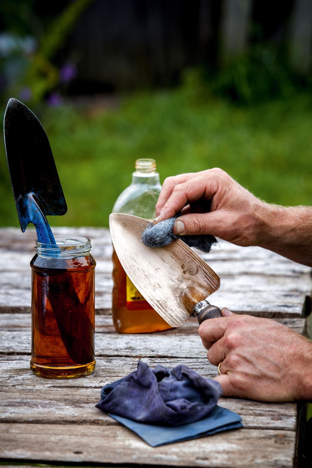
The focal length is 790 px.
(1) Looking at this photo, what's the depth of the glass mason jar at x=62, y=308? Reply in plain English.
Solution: 0.891 metres, roughly.
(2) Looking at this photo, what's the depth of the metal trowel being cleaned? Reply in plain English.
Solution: 0.970 metres, roughly.
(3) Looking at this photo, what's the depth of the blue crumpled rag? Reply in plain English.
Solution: 0.804 metres, roughly.
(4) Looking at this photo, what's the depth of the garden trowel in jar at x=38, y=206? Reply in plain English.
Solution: 0.929 metres, roughly.
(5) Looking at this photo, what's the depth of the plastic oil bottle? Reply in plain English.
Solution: 1.058 metres, roughly.
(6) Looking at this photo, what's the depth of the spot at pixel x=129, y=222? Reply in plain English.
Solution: 0.997 metres, roughly.
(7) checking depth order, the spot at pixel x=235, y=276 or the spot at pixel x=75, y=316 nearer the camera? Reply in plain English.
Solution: It's the spot at pixel x=75, y=316.
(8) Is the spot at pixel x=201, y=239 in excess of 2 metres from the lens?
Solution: nope
